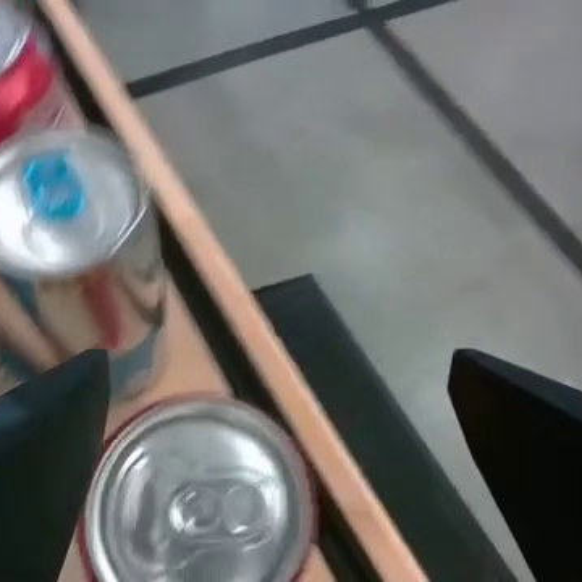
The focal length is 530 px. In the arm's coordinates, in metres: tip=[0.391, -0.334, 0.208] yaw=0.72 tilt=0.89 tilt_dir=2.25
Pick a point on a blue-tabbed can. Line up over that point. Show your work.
Blue-tabbed can: pixel (54, 204)
Where the gripper would land: (277, 419)
Offset right in the picture ≈ -0.065 m
Offset up in the picture ≈ 0.057 m
Picture right, in the arm's axes = (cos(yaw), sin(yaw)) = (cos(0.72), sin(0.72)) = (0.752, 0.659)
Picture up, in the arm's axes = (-sin(yaw), cos(yaw)) = (-0.659, 0.752)
Move = offset right · picture right + offset up · picture up = -0.065 · (0.752, 0.659) + 0.057 · (-0.659, 0.752) = (-0.086, 0.000) m
New position = tip + move = (0.391, -0.334) + (-0.086, 0.000) = (0.305, -0.334) m
Distance to move = √((-0.086)² + 0.000²) = 0.086 m
Already lined up (within 0.02 m)? 0.086 ≥ 0.02, so no
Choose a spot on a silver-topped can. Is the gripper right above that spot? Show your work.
Silver-topped can: pixel (199, 495)
Where the gripper would land: (277, 419)
Offset right in the picture ≈ -0.019 m
Offset up in the picture ≈ -0.019 m
Picture right, in the arm's axes = (cos(yaw), sin(yaw)) = (cos(0.72), sin(0.72)) = (0.752, 0.659)
Picture up, in the arm's axes = (-sin(yaw), cos(yaw)) = (-0.659, 0.752)
Move = offset right · picture right + offset up · picture up = -0.019 · (0.752, 0.659) + (-0.019) · (-0.659, 0.752) = (-0.002, -0.027) m
New position = tip + move = (0.391, -0.334) + (-0.002, -0.027) = (0.389, -0.361) m
Distance to move = √((-0.002)² + (-0.027)²) = 0.027 m
Lined up (within 0.02 m)? 0.027 ≥ 0.02, so no
